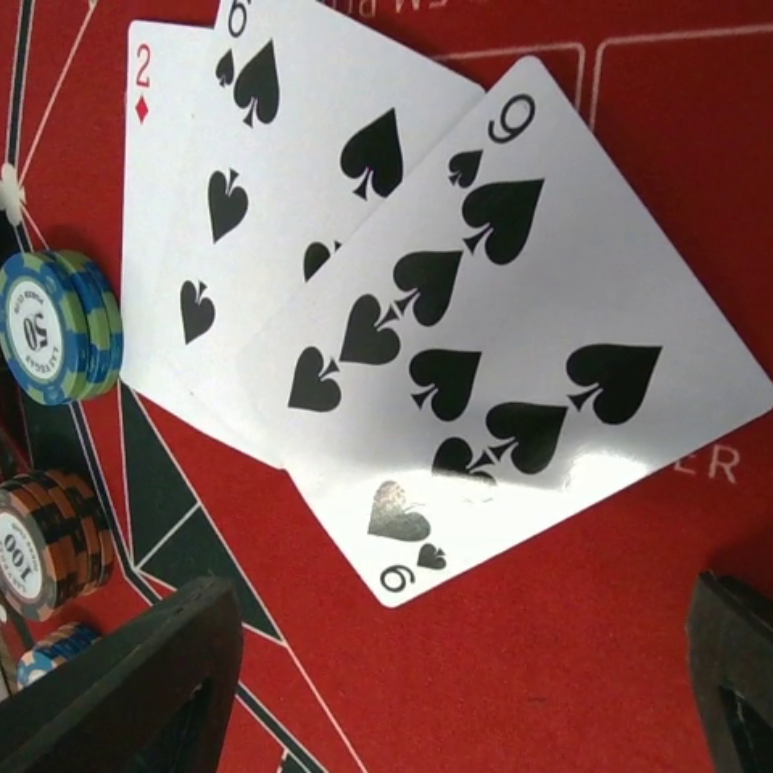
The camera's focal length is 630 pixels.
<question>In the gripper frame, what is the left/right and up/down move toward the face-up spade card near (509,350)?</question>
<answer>right: 0.7 cm and up: 3.4 cm</answer>
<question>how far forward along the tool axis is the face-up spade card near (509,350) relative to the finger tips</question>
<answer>2.3 cm</answer>
